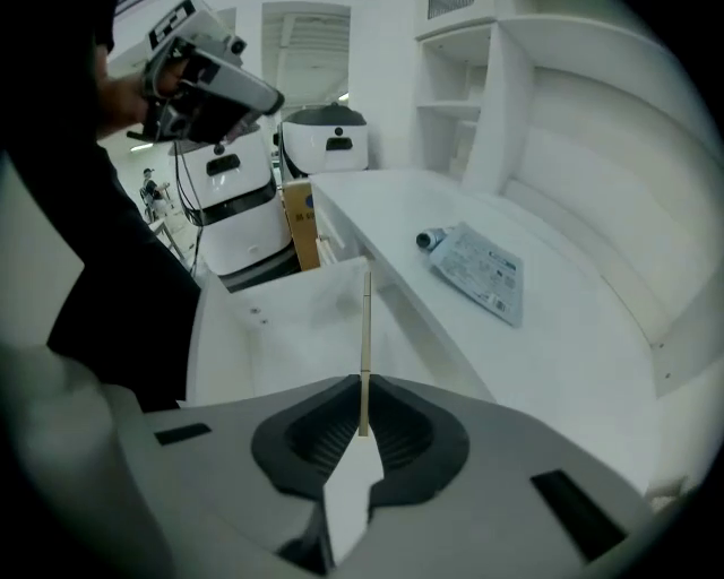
### What distance is there between the spot at column 255, row 338 and the packet at column 485, row 270? (in inches)
13.5

### What's the depth to the drawer at column 284, row 329? (in inches)
10.3

### how far is it the drawer at column 284, row 329 to the spot at column 313, row 175
(in inches)
18.9

### How far is the spot at column 332, row 273 from the spot at column 246, row 248? (in inches)
37.2

### Tell me if the spot at column 313, row 175 is nearer to the camera than 10 in. Answer yes or no.
no

### hey which is further back, the spot at column 241, row 293 or the packet at column 485, row 270
spot at column 241, row 293

### Would the spot at column 246, row 248 be farther from the viewpoint than the spot at column 229, row 351? Answer yes or no.
yes

